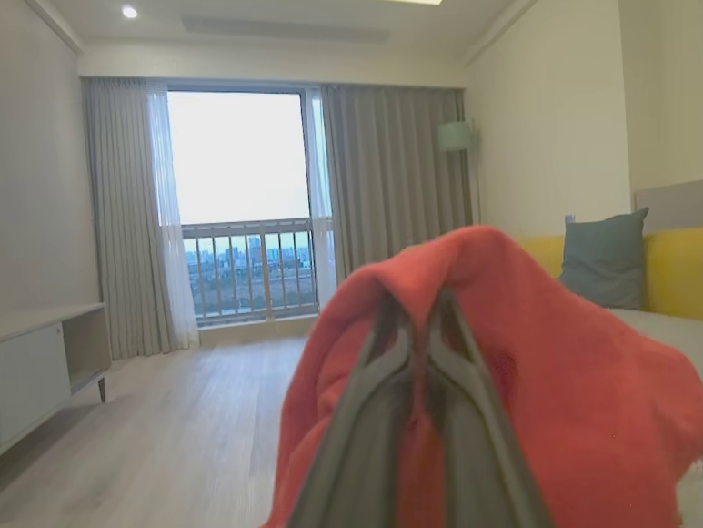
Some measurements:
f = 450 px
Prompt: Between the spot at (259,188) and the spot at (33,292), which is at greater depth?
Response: the spot at (259,188)

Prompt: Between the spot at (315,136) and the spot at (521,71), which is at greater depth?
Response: the spot at (315,136)

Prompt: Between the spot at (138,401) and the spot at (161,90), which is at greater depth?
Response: the spot at (161,90)

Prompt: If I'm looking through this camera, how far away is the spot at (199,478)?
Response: approx. 1.51 m

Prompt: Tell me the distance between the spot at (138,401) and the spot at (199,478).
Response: approx. 1.03 m

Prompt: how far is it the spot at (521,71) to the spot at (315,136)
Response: approx. 1.70 m

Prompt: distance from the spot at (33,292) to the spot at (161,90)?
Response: approx. 1.73 m

